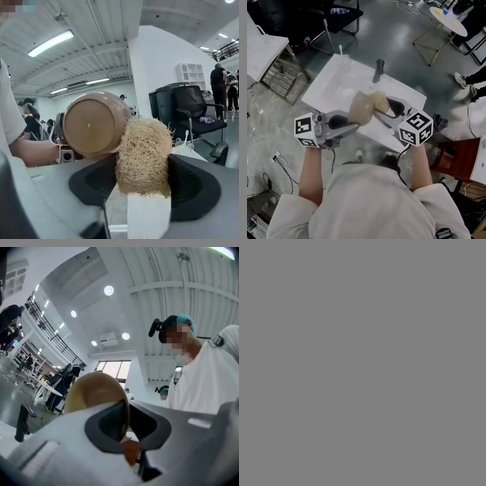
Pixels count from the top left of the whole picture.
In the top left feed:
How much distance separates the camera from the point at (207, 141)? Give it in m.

roughly 1.022 m

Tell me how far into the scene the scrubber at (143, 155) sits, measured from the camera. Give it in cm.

roughly 8.6 cm

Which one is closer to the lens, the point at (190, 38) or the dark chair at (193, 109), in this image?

the dark chair at (193, 109)

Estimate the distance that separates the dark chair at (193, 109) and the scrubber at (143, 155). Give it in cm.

roughly 141.3 cm

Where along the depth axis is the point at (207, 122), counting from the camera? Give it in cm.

roughly 76.3 cm

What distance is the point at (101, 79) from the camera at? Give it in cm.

roughly 419.1 cm

